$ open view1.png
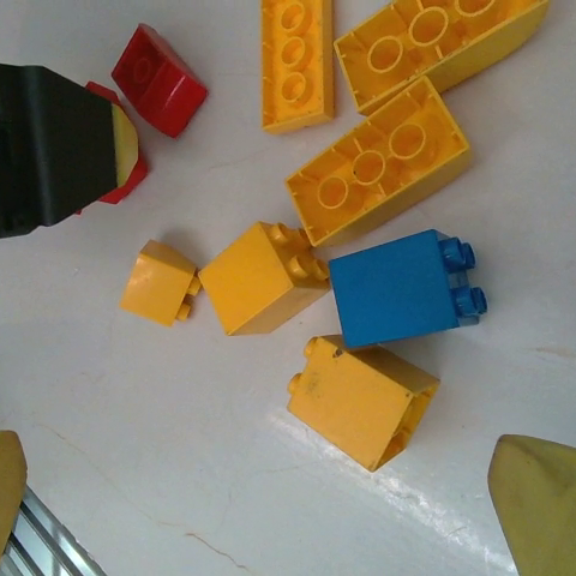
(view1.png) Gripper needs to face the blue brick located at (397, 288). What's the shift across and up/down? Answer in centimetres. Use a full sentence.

Lining up the fingers on the blue brick located at (397, 288) means moving them 4.6 cm to the right and 0.3 cm up.

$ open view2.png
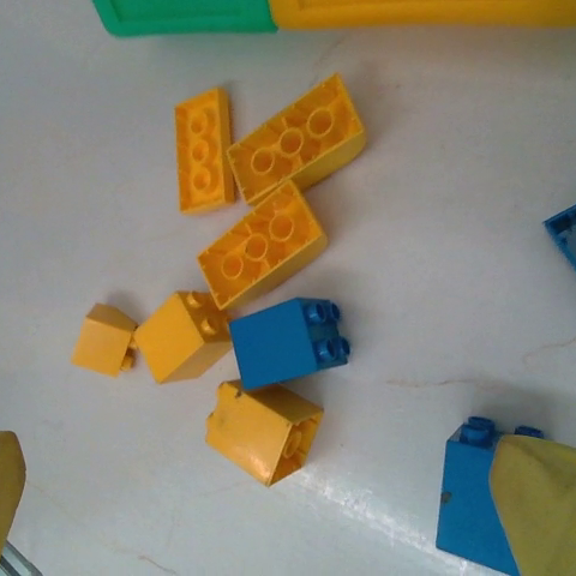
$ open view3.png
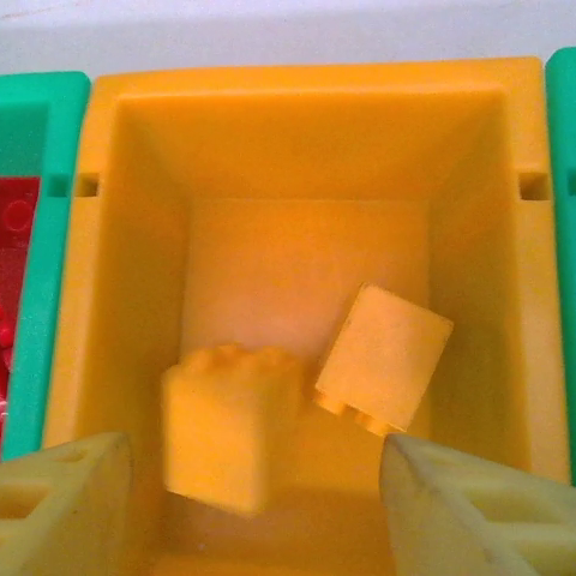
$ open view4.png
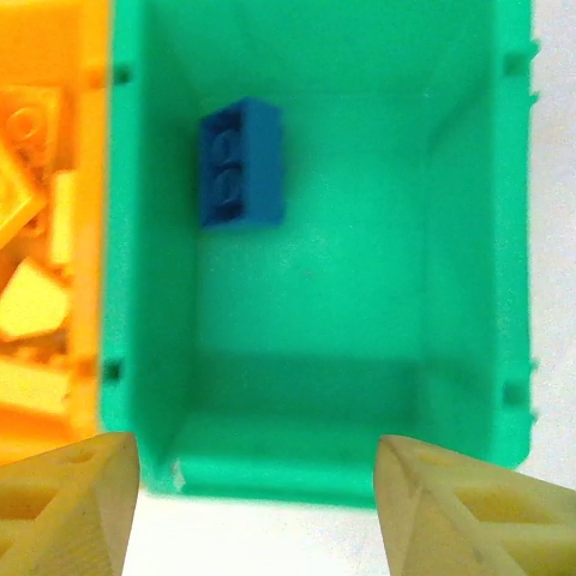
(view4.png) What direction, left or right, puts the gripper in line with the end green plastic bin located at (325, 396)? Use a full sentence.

Measured against the claw, the end green plastic bin located at (325, 396) lies right.

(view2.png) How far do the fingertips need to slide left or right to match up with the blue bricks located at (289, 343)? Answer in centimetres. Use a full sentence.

Measured sideways from the fingers, the position of the blue bricks located at (289, 343) is 1.4 cm to the right.

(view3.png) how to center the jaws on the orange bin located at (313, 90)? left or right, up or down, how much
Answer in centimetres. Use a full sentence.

The sideways and vertical offset from the gripper's axis to the orange bin located at (313, 90) is 1.4 cm to the right and 6.3 cm up.

